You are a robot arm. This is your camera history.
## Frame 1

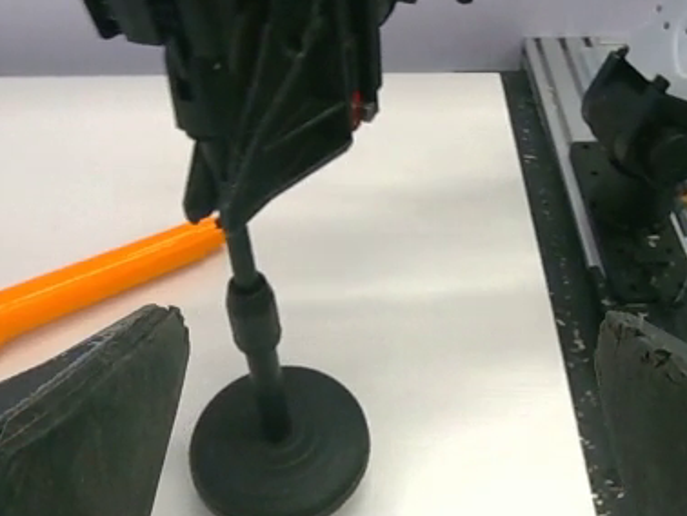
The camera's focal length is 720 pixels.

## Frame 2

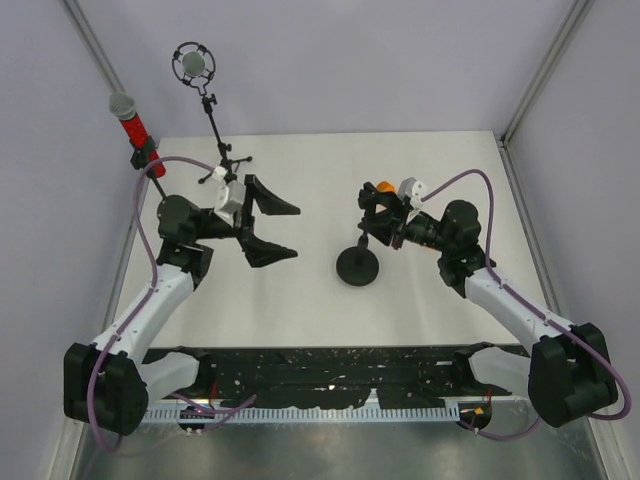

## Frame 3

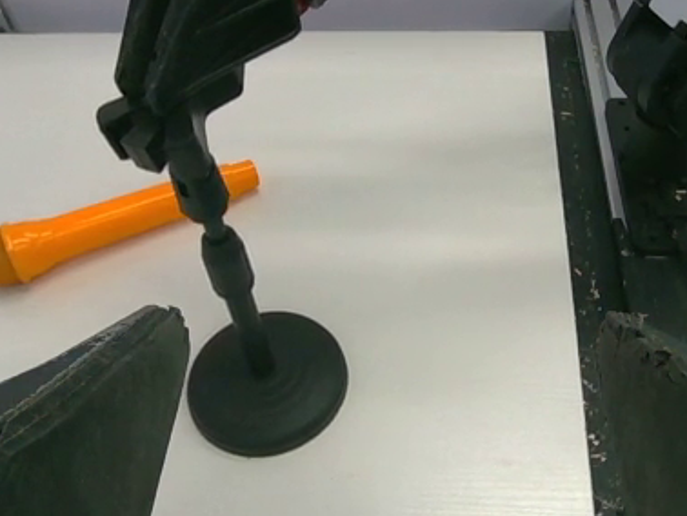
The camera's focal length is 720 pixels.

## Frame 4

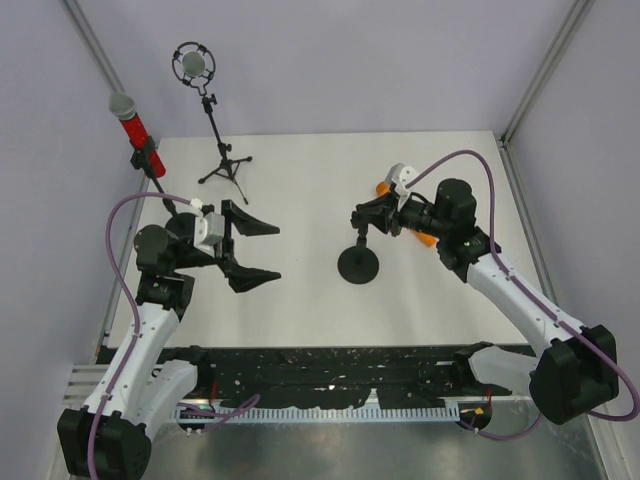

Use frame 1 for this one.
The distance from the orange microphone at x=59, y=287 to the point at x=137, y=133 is 23.3 cm.
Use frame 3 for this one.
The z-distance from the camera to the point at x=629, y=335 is 12.5 cm.
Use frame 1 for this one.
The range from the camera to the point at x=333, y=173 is 67.4 cm.
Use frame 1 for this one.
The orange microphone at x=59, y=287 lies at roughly 54.7 cm from the camera.
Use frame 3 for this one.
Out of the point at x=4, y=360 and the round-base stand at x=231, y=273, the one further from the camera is the point at x=4, y=360.
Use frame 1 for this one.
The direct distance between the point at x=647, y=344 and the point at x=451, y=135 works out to 60.9 cm.
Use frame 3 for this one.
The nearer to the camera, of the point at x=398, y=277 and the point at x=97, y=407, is the point at x=97, y=407.
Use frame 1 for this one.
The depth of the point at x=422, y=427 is 48.6 cm.
